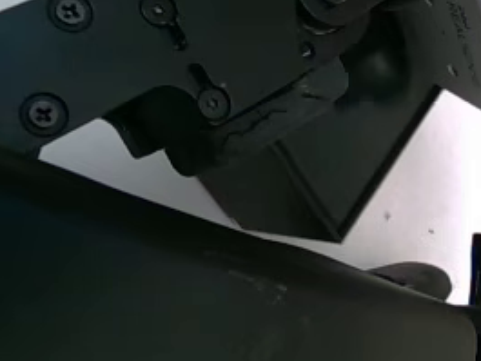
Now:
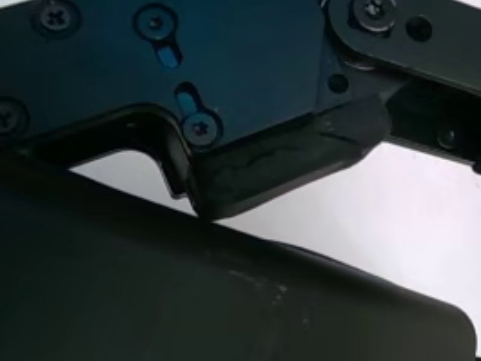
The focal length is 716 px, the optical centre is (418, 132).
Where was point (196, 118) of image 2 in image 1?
on the gripper
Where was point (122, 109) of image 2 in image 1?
on the gripper
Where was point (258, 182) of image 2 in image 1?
on the gripper
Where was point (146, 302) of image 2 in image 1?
on the gripper
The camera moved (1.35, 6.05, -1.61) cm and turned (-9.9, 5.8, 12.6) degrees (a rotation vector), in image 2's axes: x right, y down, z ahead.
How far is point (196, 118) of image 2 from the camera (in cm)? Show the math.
Match in image 1: it moves with the camera, so can't triangulate
Depth by eye: about 7.7 cm
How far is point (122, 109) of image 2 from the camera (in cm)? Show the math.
Match in image 1: it moves with the camera, so can't triangulate
Depth by eye: about 7.5 cm
